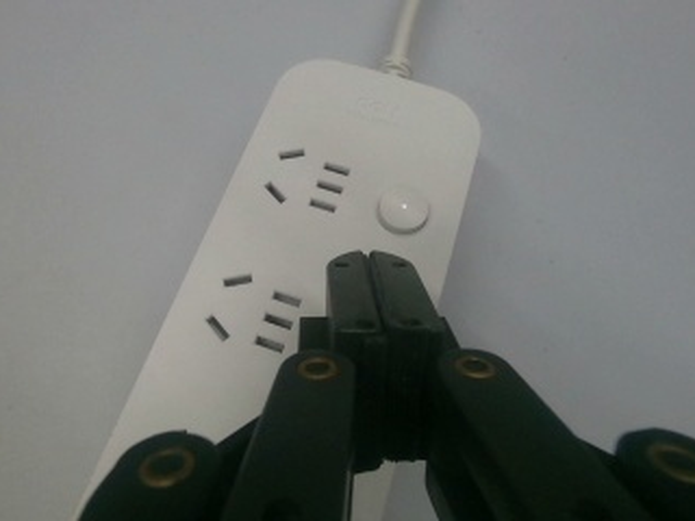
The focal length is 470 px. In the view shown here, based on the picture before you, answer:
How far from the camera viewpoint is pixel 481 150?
0.183 m

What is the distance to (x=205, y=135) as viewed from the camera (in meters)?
0.177

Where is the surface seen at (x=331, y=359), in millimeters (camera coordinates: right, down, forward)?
(-3, 15, 72)

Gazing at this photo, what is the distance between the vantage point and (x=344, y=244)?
0.131m

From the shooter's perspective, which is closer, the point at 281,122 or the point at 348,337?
the point at 348,337

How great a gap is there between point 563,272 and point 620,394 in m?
0.042

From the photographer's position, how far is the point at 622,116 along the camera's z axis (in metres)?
0.195

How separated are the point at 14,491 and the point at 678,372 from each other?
20.8 cm

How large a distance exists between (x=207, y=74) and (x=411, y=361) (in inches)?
6.22

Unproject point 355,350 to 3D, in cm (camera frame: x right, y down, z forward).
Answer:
(0.1, 1.4, 7.5)

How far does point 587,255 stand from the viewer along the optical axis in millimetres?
172

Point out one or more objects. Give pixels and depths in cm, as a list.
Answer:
- power strip (289, 250): 12.9 cm

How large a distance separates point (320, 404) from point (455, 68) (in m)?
0.173

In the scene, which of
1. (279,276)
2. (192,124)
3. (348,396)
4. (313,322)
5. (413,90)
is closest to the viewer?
(348,396)

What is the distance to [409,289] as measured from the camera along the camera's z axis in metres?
0.088

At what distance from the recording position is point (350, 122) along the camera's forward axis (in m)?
0.145

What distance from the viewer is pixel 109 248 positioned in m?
0.157

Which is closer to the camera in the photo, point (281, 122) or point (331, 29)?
point (281, 122)
